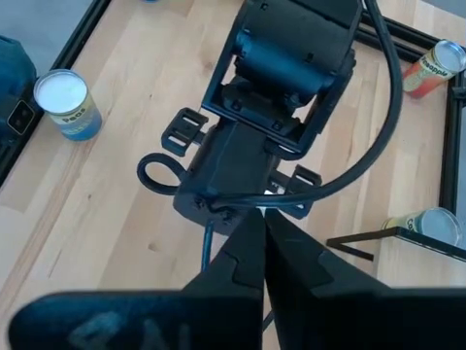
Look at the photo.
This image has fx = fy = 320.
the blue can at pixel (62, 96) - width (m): 0.063
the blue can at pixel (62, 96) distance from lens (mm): 432
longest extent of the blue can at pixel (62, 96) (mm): 109
